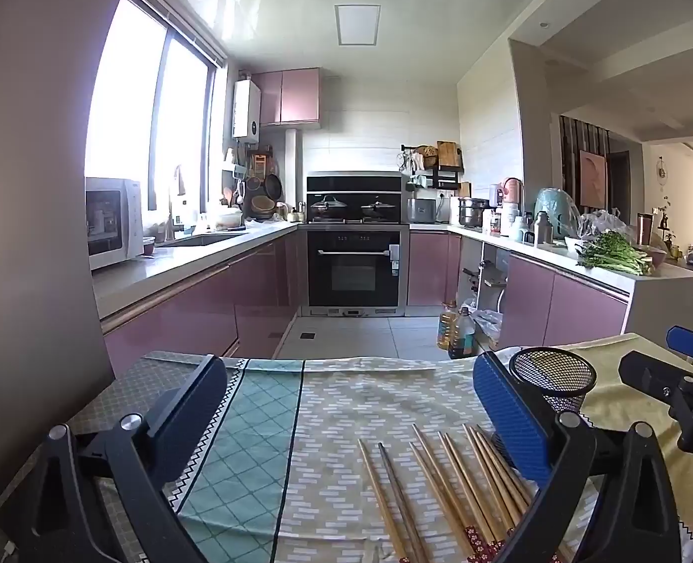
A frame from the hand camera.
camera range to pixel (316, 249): 2.50 metres
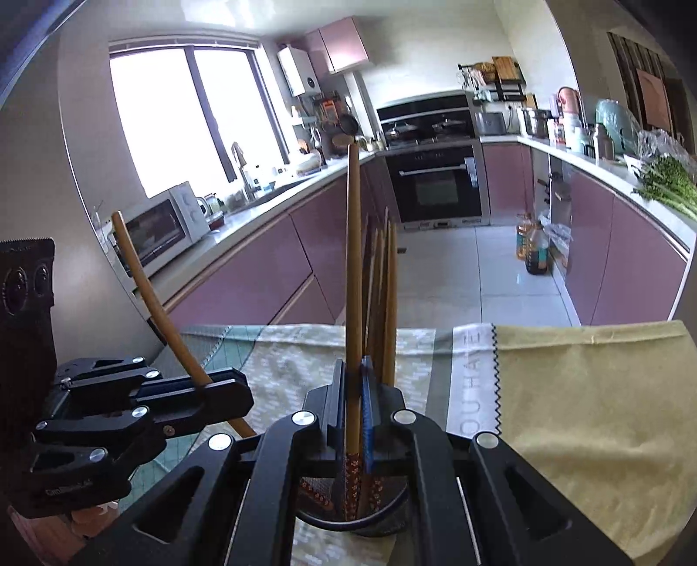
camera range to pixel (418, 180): 2.08 metres
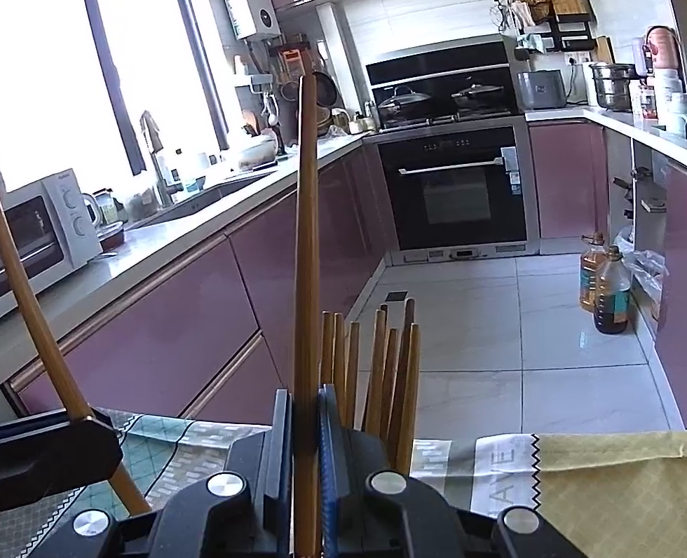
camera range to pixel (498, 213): 2.28 metres
